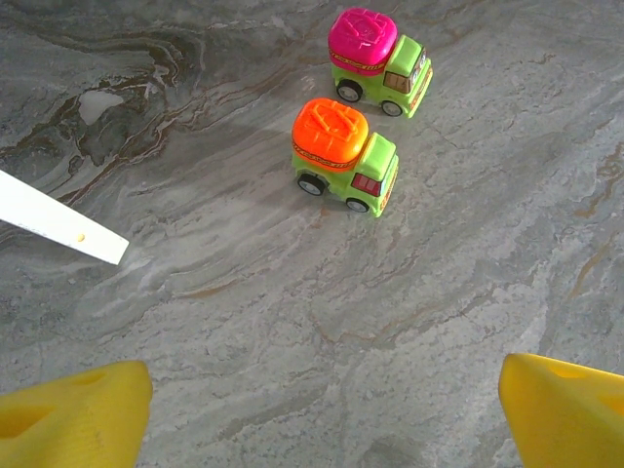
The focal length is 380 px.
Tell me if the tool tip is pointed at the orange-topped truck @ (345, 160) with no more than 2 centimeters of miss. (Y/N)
N

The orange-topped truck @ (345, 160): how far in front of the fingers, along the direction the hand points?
3.2 inches

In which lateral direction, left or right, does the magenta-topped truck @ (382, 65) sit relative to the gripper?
Right

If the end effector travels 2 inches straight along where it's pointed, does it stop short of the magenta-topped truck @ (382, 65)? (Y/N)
Y

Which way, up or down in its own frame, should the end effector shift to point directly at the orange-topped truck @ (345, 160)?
Up

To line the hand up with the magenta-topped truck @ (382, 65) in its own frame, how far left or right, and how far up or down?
Right: 1.1 inches, up: 2.6 inches

